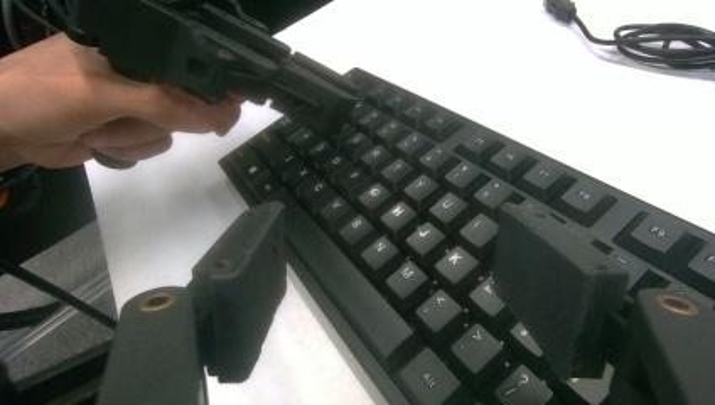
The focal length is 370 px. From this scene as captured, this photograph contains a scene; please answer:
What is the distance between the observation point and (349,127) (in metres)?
0.233

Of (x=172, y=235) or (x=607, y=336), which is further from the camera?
(x=172, y=235)

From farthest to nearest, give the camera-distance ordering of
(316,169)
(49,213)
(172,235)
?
(49,213)
(172,235)
(316,169)

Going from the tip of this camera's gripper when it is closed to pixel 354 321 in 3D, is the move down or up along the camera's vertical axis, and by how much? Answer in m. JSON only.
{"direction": "down", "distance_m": 0.042}

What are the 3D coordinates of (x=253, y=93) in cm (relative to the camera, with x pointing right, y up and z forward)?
(-4.7, 5.0, 16.7)

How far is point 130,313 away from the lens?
63 mm

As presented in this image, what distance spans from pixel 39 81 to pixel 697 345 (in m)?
0.239

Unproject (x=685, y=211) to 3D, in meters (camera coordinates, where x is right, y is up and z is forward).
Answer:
(0.145, -0.004, 0.161)

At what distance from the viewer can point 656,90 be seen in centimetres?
21.2

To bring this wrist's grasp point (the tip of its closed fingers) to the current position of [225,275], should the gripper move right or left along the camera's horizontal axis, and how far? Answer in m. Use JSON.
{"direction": "left", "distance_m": 0.033}

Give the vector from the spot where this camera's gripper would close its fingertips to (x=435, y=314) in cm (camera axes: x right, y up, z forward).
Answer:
(2.1, -3.6, 2.8)

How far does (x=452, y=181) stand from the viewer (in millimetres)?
179

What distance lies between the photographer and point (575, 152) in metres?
0.198

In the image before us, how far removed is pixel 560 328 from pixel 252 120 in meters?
0.288

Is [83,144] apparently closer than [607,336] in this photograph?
No

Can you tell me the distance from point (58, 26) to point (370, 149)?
155 millimetres

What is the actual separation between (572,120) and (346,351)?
182 mm

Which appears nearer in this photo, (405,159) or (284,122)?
(405,159)

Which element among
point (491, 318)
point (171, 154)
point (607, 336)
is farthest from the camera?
point (171, 154)

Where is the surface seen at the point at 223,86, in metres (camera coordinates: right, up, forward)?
(-0.059, 0.051, 0.160)

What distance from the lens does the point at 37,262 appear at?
130.4cm

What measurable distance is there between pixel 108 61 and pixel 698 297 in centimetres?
25.5

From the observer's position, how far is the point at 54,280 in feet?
4.002

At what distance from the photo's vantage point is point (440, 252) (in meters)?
0.160

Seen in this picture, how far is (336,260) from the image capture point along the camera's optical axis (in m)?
0.172

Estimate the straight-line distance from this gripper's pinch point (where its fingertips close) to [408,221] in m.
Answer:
0.062

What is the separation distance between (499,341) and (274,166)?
0.162 m
